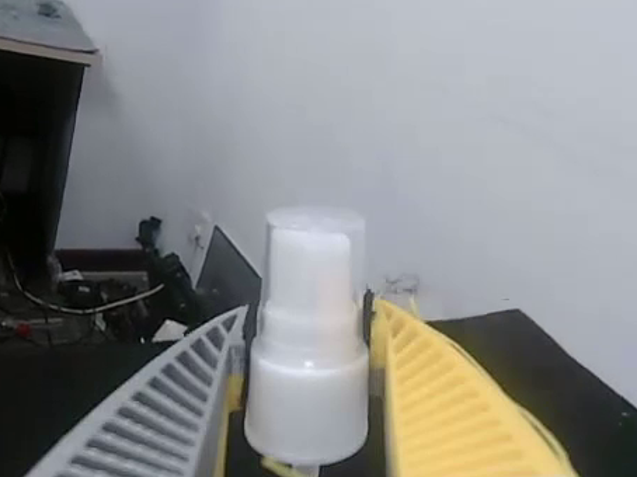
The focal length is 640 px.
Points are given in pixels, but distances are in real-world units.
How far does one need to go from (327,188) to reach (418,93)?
10.73 inches

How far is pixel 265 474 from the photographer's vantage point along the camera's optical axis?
48.2cm

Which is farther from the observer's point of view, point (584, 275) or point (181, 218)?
point (181, 218)

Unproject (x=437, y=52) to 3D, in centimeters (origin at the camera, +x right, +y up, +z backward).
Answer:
(17.8, 27.8, -93.7)

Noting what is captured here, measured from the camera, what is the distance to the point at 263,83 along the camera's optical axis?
4.379ft

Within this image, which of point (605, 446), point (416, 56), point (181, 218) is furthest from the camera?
point (181, 218)

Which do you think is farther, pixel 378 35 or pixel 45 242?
pixel 45 242

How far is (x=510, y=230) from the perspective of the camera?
33.18 inches

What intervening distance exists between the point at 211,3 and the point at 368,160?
707 millimetres

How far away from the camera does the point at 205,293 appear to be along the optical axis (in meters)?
1.568

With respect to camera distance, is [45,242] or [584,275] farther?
[45,242]

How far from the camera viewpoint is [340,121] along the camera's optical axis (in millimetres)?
1127

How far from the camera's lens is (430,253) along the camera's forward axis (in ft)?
3.149

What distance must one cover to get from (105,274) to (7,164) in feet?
1.291

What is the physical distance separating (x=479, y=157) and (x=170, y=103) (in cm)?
110.4

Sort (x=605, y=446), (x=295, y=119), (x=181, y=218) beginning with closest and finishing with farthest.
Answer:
1. (x=605, y=446)
2. (x=295, y=119)
3. (x=181, y=218)

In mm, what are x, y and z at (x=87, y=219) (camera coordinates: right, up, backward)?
(-665, 56, -1862)

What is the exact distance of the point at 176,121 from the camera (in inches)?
66.96

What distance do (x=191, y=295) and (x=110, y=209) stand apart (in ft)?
1.415

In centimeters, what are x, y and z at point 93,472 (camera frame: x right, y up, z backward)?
(-2.9, -3.0, -8.5)

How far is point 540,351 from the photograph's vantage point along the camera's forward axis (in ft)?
2.547

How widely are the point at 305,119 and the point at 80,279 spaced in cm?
91.2

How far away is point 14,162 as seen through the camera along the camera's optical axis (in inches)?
69.01
